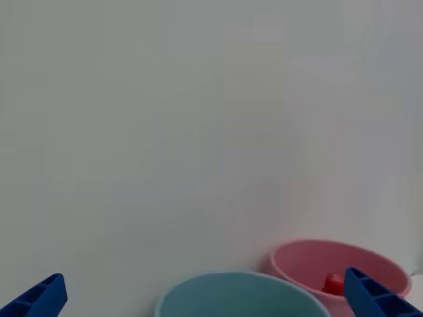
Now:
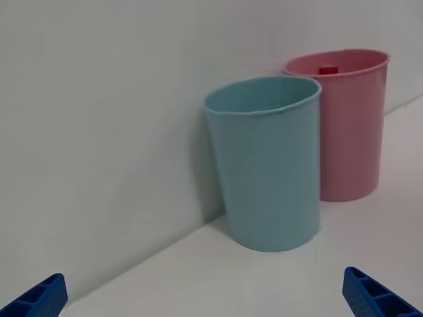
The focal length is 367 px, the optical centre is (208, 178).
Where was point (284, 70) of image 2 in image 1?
[273, 262]
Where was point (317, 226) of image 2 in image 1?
out of view
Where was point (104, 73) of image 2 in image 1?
[15, 251]
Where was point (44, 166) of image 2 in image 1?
out of view
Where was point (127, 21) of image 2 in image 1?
[73, 181]
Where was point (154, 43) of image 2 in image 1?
[107, 213]
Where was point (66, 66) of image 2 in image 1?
out of view
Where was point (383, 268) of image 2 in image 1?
out of view
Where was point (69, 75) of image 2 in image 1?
out of view
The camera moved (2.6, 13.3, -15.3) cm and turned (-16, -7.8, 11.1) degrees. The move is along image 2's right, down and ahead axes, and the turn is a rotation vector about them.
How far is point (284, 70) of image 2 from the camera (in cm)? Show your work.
Same point in image 1: (273, 262)
Lens distortion: small
Without the rotation = (273, 262) rotated by (16, 7.8, -11.1) degrees = (330, 140)
Disparity in y = 140 - 70 = 70 px
Pixels from centre = 140 - 178 = -38 px
Depth = (focal length × move down - pixels from centre × move ahead) / disparity = (367 × 13.3 - (-38) × (-15.3)) / 70 = (4881.1 - 581.4) / 70 = 4299.7 / 70 = 61.4 cm
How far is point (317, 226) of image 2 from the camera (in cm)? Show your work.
Same point in image 1: out of view, so can't triangulate
Depth by eye ≈ 56.7 cm
